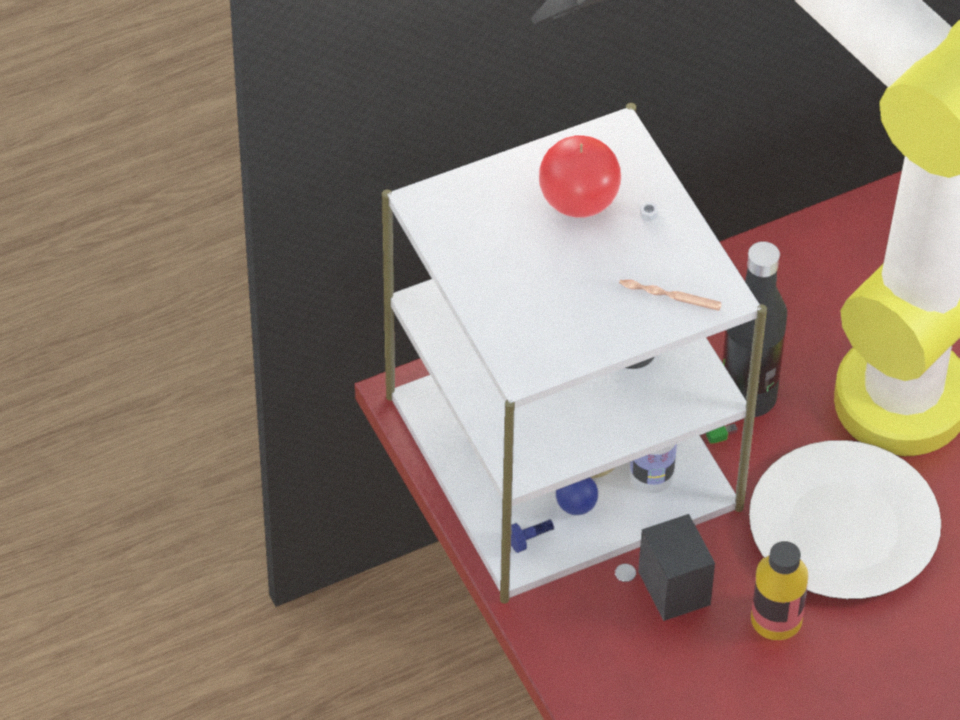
The range from the camera to the bottle at pixel (774, 330) is 3.70 m.
Along the camera's viewing axis, the coin at pixel (625, 573) is 3.69 m out.
The direct distance between the plate at pixel (848, 517) and the box at pixel (676, 567) works out to 0.22 m.
The direct distance between the coin at pixel (625, 573) and the surface at (489, 529) works out to 0.14 m.
Of the plate at pixel (848, 517) and the surface at (147, 715), the one nearer the lens is the plate at pixel (848, 517).
The real-world distance between the bottle at pixel (774, 330) and the surface at (647, 345) is approximately 0.28 m.
As the crow flies, the surface at (442, 475) to the surface at (846, 341) is 0.45 m.
